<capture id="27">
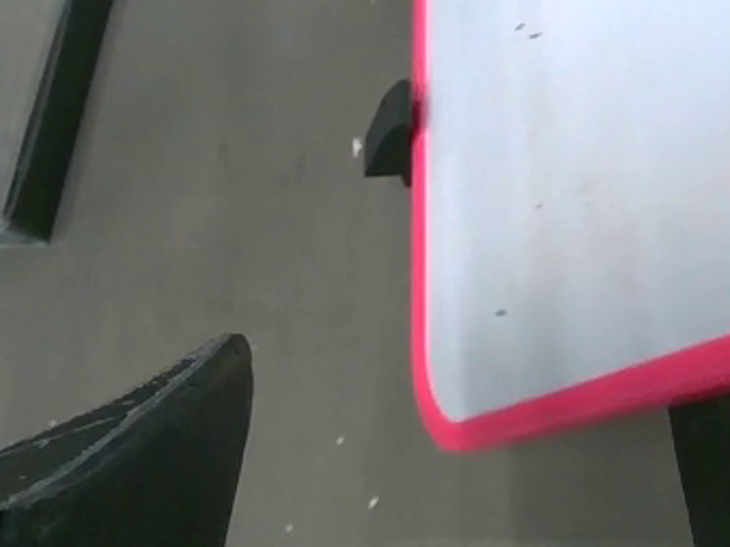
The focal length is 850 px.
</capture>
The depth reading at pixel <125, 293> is thirty-two centimetres.
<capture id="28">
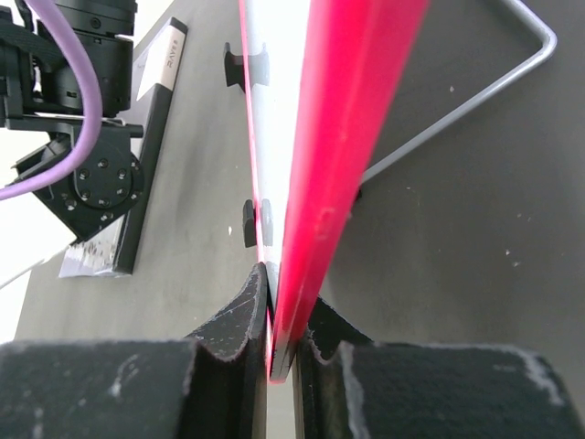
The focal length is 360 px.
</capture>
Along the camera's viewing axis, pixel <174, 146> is thirty-seven centimetres out.
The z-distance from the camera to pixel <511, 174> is fourteen centimetres.
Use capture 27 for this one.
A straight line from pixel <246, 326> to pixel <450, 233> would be eleven centimetres long.
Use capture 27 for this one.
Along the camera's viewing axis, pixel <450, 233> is eighteen centimetres out.
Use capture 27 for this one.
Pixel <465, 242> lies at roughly seventeen centimetres from the camera.
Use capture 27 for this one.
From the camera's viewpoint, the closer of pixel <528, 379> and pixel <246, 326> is pixel <528, 379>.
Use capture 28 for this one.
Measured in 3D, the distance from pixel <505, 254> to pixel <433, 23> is thirteen centimetres.
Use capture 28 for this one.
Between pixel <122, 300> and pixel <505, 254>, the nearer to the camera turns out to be pixel <505, 254>.
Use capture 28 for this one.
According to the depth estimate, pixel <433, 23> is nineteen centimetres from the camera.
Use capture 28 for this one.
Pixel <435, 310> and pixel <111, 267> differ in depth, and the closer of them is pixel <435, 310>.
